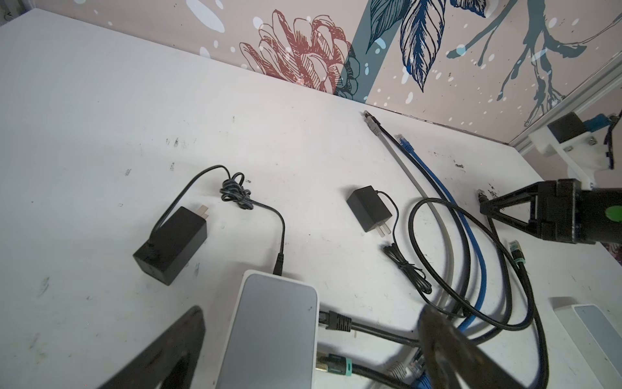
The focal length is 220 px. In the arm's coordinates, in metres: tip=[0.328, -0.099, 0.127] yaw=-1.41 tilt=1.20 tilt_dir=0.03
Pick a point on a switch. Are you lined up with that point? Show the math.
Switch: pixel (269, 336)
Spot straight below the gripper: (266, 349)
Error right in the picture ≈ 0.001 m
Error up in the picture ≈ 0.007 m
Picture right, in the arm's axes = (cos(yaw), sin(yaw)) = (cos(-1.41), sin(-1.41)) = (0.160, -0.987)
Picture up, in the arm's axes = (-sin(yaw), cos(yaw)) = (0.987, 0.160)
Move = error right × picture right + error up × picture up = 0.001 × (0.160, -0.987) + 0.007 × (0.987, 0.160) = (0.007, 0.000) m
New position = tip + move = (0.328, -0.099) + (0.007, 0.000) = (0.335, -0.099) m
Length of the move = √(0.007² + 0.000²) = 0.007 m
Lined up (within 0.02 m)? 0.007 < 0.02, so yes
